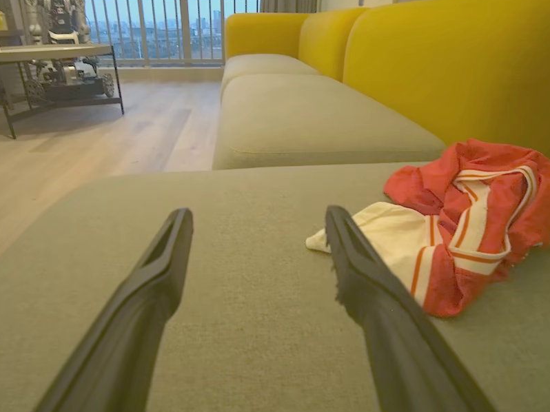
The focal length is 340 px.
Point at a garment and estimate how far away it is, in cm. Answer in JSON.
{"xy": [487, 202], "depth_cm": 30.3}
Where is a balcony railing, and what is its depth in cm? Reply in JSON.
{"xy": [160, 21], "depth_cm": 369.4}
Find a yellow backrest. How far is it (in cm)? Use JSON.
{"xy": [500, 65], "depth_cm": 68.8}
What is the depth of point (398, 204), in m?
0.393
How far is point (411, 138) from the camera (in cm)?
78.4
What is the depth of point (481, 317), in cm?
26.7
